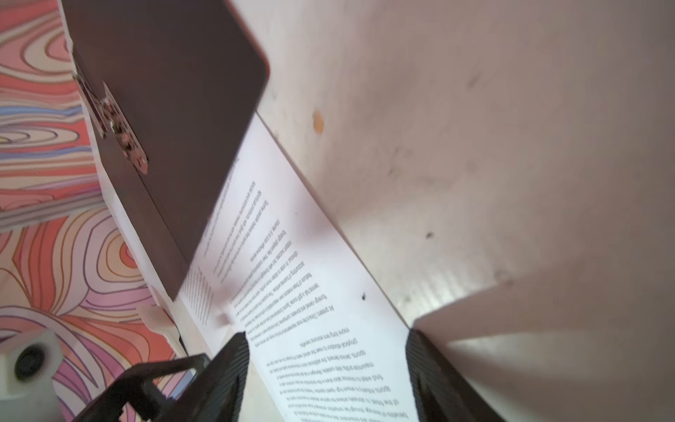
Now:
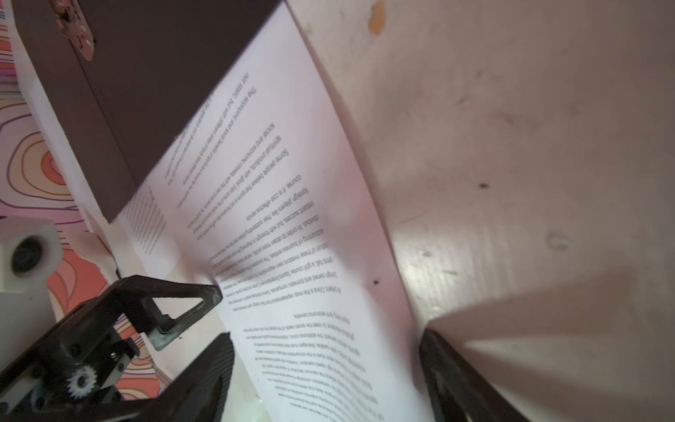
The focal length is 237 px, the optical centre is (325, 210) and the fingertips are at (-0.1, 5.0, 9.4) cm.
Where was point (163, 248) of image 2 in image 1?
[213, 316]
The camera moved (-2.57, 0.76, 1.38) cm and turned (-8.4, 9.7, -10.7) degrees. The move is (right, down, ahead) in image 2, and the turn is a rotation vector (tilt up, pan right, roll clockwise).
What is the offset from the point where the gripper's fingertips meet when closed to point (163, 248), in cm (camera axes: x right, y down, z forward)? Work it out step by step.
Match in image 1: (213, 316)
Lens distortion: small, but non-square pixels can throw off triangulation
Estimated depth ≈ 26.4 cm
Right of the camera ≈ -18.0 cm
Down from the camera ≈ 4.0 cm
Offset = (right, down, depth) − fingertips = (-18.0, 4.0, 26.4) − (-0.1, 5.0, 9.4) = (-17.9, -1.0, 17.0) cm
Is that point where the fingertips would close? no
